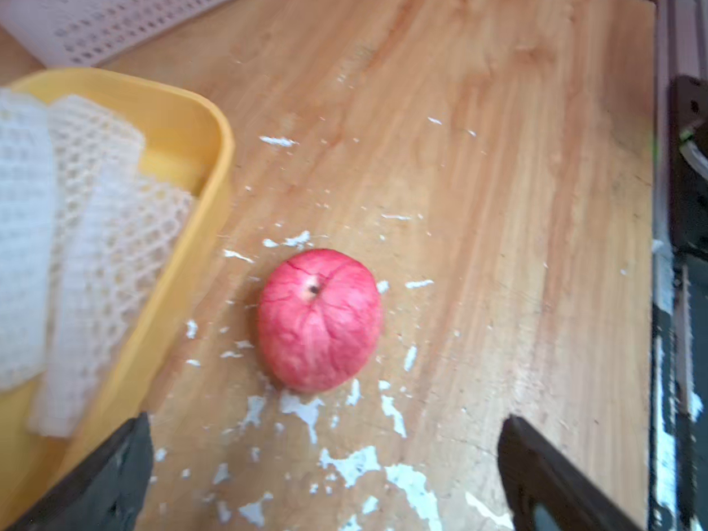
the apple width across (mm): 62
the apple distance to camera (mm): 183
